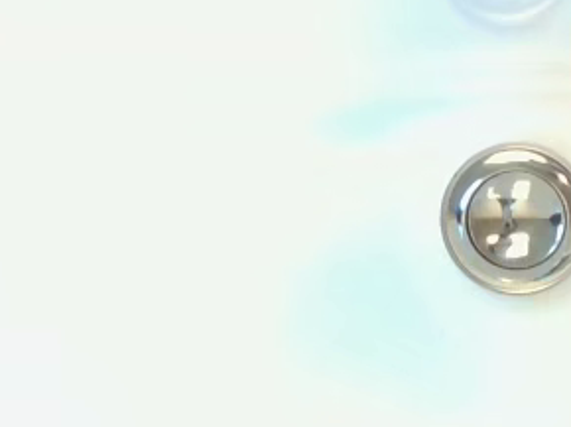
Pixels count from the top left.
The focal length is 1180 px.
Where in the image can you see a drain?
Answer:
(514, 219)
